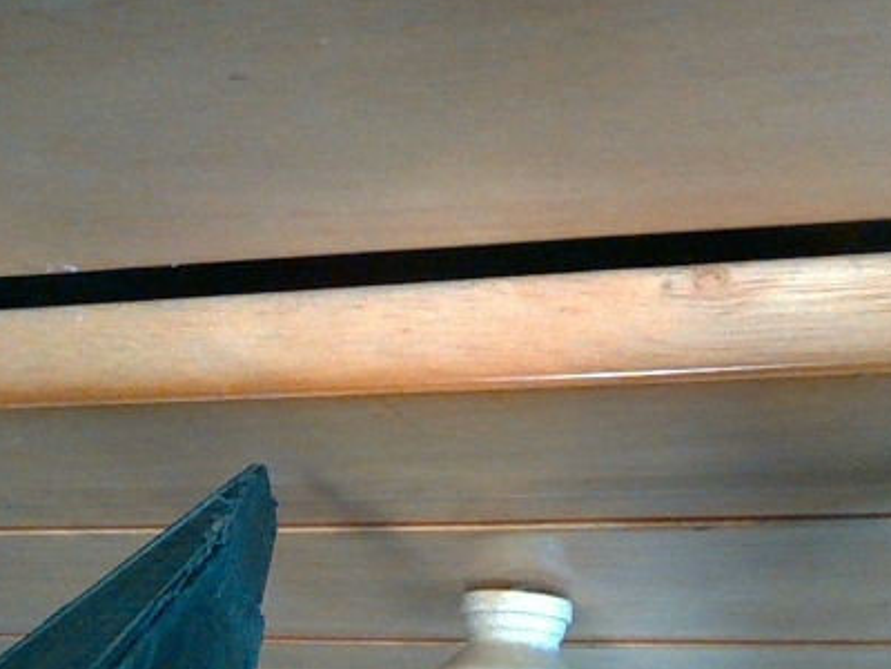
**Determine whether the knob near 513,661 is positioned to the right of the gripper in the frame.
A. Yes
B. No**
B

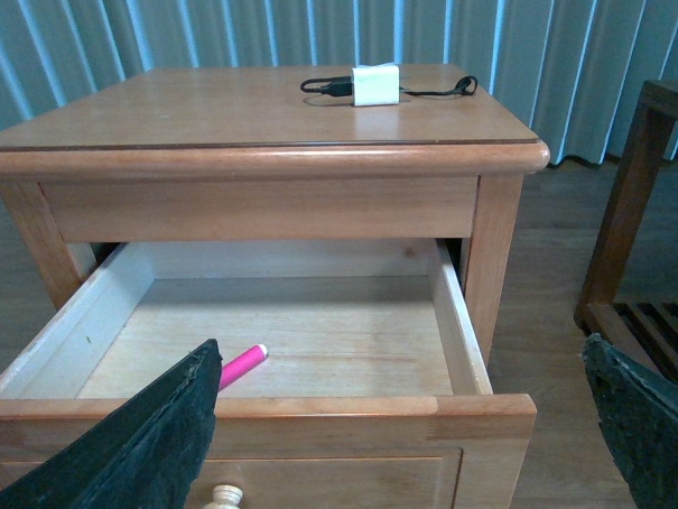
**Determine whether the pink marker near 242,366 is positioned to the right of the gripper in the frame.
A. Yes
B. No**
B

